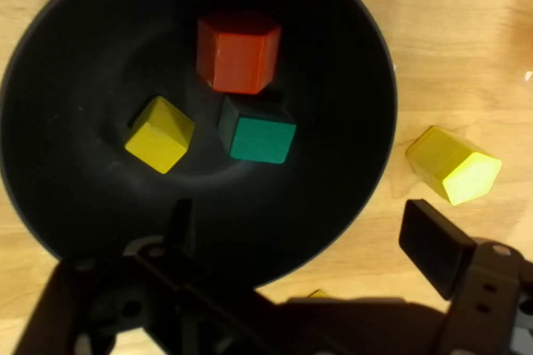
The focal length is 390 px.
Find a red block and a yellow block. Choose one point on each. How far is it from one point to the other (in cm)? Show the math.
Red block: at (238, 56), depth ≈ 17.2 cm
Yellow block: at (161, 138), depth ≈ 19.7 cm
Difference in the image plane ≈ 5.1 cm
Depth difference = 19.7 − 17.2 = 2.5 cm
Total distance = √(difference in the image plane² + depth difference²) = √(5.1² + 2.5²) = 5.7 cm
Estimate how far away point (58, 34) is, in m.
0.14
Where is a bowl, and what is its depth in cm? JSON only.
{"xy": [61, 121], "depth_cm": 18.0}
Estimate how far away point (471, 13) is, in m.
0.23
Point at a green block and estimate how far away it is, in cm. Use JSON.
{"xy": [262, 138], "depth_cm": 20.0}
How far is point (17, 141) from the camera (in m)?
0.15
